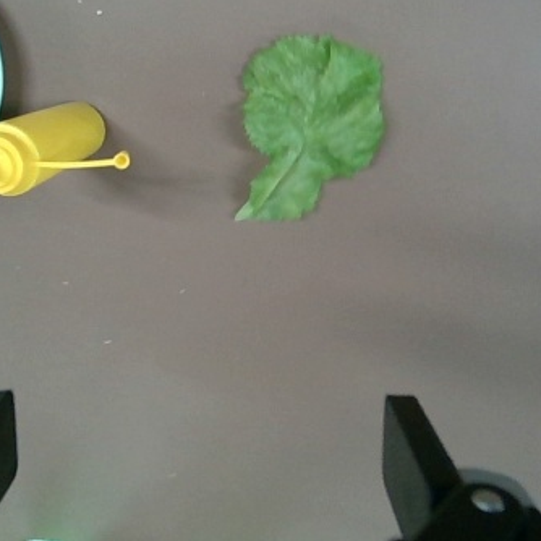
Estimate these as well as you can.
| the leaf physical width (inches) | 4.3 |
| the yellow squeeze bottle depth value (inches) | 15.3 |
